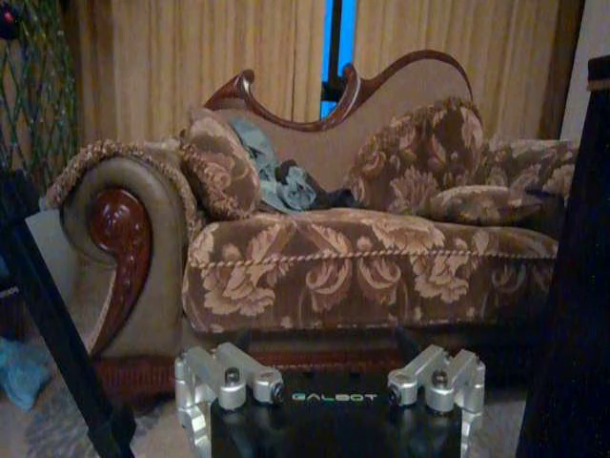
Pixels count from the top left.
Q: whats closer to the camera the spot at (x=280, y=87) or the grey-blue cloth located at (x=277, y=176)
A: the grey-blue cloth located at (x=277, y=176)
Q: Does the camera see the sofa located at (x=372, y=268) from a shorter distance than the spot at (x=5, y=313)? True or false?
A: true
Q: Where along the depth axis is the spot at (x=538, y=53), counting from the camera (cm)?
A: 267.3 cm
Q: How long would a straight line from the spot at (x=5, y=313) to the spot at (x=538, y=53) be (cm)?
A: 372.4 cm
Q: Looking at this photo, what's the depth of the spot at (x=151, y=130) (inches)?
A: 82.1 in
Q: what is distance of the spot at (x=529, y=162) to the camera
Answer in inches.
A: 53.5 in
